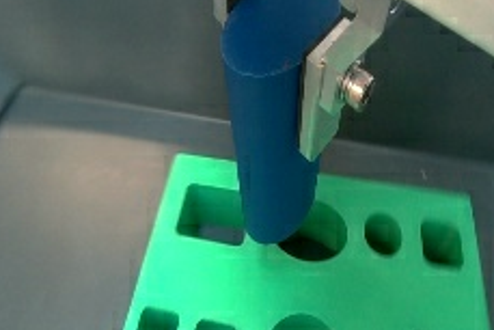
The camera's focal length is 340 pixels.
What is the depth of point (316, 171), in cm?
16.7
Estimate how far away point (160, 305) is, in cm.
22.8
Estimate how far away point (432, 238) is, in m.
0.25
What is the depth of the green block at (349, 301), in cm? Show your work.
True size ≈ 23.3 cm
Opposite edges: (132, 301), (484, 301)
Size in pixels = 484 - 132 = 352 px
Distance = focal length * true size / size in pixels = 340 * 23.3 / 352 = 22.5 cm
